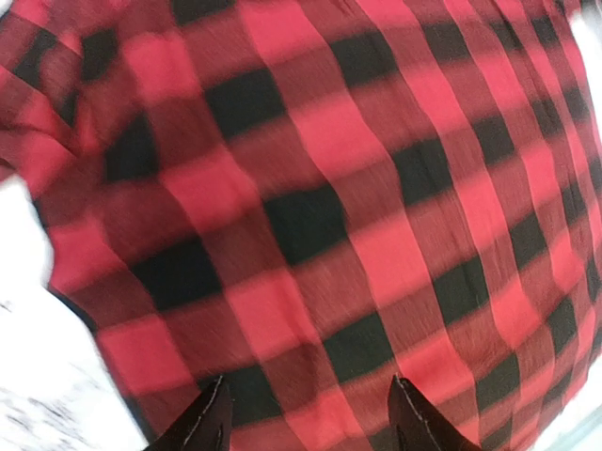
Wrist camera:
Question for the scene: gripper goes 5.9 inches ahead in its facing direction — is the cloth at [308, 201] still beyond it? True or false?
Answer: False
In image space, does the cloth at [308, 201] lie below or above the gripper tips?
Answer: Above
